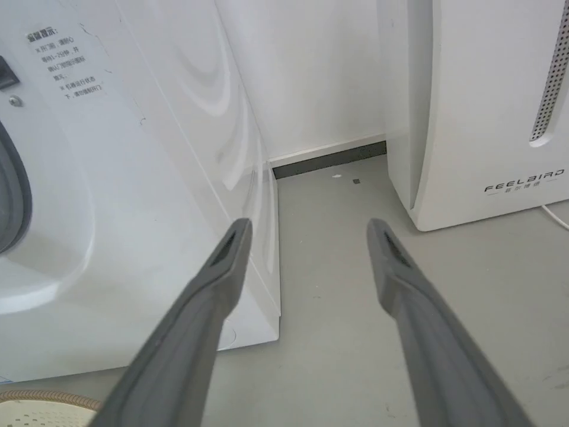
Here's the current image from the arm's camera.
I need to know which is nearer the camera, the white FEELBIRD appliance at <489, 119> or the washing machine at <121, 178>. The washing machine.
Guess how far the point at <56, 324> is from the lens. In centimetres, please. 42.7 cm.
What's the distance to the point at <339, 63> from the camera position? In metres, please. 0.675 m.
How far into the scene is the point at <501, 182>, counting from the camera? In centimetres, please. 48.5 cm.
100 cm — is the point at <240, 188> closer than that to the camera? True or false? True.
